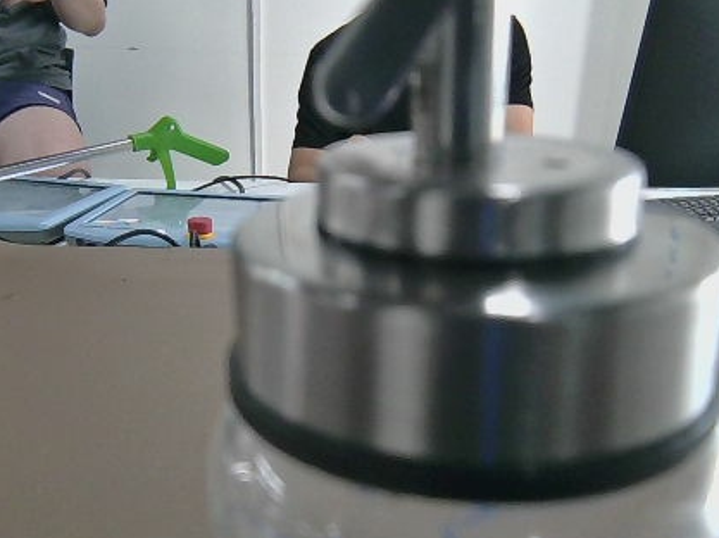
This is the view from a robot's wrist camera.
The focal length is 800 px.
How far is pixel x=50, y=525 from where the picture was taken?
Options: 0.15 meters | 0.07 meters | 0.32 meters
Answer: 0.32 meters
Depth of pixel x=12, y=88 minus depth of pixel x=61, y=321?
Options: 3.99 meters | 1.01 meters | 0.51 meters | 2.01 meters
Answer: 1.01 meters
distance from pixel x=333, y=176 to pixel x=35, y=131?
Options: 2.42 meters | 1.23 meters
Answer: 1.23 meters
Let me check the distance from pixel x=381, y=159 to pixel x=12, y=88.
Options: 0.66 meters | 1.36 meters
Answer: 1.36 meters
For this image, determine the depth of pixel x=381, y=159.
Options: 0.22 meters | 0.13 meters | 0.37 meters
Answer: 0.37 meters
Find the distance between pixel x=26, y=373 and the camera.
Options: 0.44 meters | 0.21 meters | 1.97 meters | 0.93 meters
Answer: 0.44 meters
